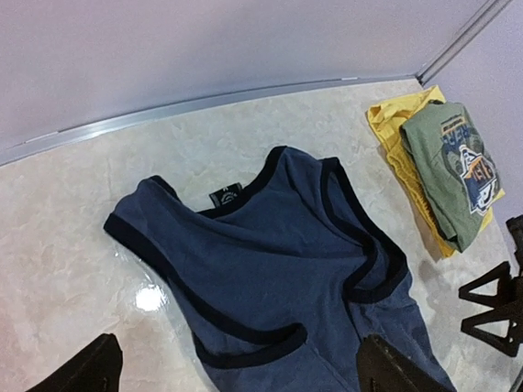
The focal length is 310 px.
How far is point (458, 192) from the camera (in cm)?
38.2
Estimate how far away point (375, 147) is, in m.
0.473
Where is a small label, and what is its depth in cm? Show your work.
Position in the image: (227, 194)
Endpoints: (212, 201), (242, 188)
Size in pixels = sqrt((242 - 212)^2 + (201 - 188)^2) = 33 px
Physical size: about 3.9 cm
Distance from the camera = focal length * physical size / size in pixels = 310 * 3.9 / 33 = 36.6 cm
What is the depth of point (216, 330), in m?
0.284
